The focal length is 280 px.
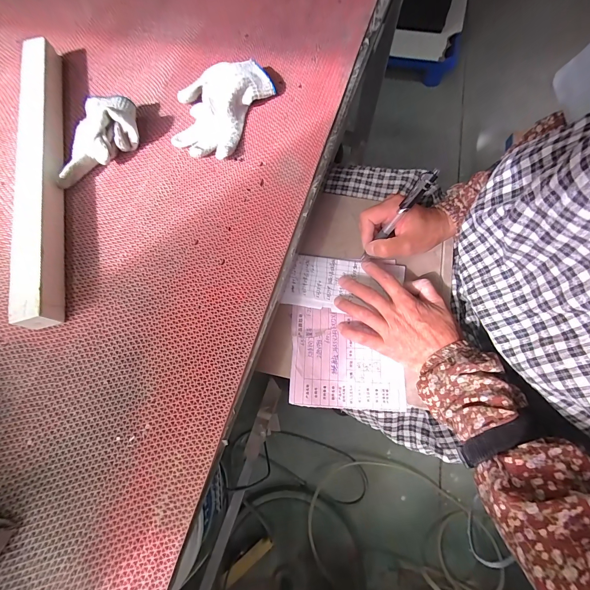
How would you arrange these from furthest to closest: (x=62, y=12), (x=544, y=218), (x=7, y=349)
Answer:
(x=62, y=12)
(x=7, y=349)
(x=544, y=218)

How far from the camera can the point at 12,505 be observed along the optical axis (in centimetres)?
28.2

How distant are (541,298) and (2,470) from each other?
551mm

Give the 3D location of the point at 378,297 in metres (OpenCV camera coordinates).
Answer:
(0.105, 0.003, 0.357)

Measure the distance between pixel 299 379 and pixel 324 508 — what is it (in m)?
0.722

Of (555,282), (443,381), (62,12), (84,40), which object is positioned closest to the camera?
(555,282)

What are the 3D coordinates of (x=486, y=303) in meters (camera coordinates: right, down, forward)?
(0.197, 0.009, 0.292)

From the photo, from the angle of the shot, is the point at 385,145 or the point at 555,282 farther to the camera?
the point at 385,145

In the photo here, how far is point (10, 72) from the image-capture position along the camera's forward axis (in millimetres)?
472

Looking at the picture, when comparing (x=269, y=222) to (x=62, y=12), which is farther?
(x=62, y=12)

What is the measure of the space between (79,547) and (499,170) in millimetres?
544

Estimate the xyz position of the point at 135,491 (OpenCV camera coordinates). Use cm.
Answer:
(-15.9, 19.6, 28.2)

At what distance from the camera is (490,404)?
0.907 feet

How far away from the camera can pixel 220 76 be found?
408mm

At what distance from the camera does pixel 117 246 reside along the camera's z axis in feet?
1.222

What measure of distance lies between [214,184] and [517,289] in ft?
1.252

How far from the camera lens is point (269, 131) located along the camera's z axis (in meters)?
0.418

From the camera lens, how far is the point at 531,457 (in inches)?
9.32

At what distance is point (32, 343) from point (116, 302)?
10.3 cm

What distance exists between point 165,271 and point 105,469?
22.0cm

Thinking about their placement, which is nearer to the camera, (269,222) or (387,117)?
(269,222)

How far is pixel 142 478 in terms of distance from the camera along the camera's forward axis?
28.5 cm

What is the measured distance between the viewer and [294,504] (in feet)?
2.769
